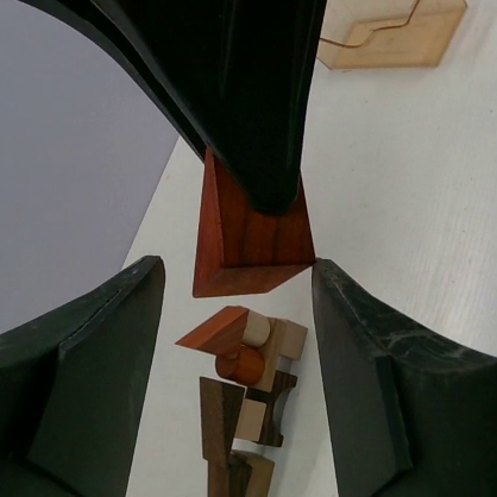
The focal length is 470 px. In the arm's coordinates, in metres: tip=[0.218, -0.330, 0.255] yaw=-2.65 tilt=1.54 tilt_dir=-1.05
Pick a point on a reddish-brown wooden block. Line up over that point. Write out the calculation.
Reddish-brown wooden block: at (250, 252)
Spot straight below the gripper: (235, 268)
Gap right in the image ≈ 0.014 m
Gap up in the image ≈ -0.003 m
Image right, in the arm's axes = (cos(yaw), sin(yaw)) = (cos(-2.65), sin(-2.65)) = (-0.882, -0.472)
Image up, in the arm's axes = (-sin(yaw), cos(yaw)) = (0.472, -0.882)
Move = gap right · image right + gap up · image up = 0.014 · (-0.882, -0.472) + (-0.003) · (0.472, -0.882) = (-0.014, -0.004) m
Goal = tip + move = (0.218, -0.330) + (-0.014, -0.004) = (0.204, -0.334) m
Distance to move = √((-0.014)² + (-0.004)²) = 0.015 m
Lined up before moving (within 0.02 m)? 0.015 < 0.02, so yes
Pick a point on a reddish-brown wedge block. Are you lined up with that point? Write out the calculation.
Reddish-brown wedge block: at (218, 335)
Spot straight below the gripper: (235, 268)
Gap right in the image ≈ -0.159 m
Gap up in the image ≈ 0.065 m (as if seen from straight overhead; perspective puts the point's pixel below the landing spot)
Image right, in the arm's axes = (cos(yaw), sin(yaw)) = (cos(-2.65), sin(-2.65)) = (-0.882, -0.472)
Image up, in the arm's axes = (-sin(yaw), cos(yaw)) = (0.472, -0.882)
Move = gap right · image right + gap up · image up = -0.159 · (-0.882, -0.472) + 0.065 · (0.472, -0.882) = (0.171, 0.018) m
Goal = tip + move = (0.218, -0.330) + (0.171, 0.018) = (0.389, -0.312) m
Distance to move = √(0.171² + 0.018²) = 0.172 m
Lined up (within 0.02 m)? 0.172 ≥ 0.02, so no
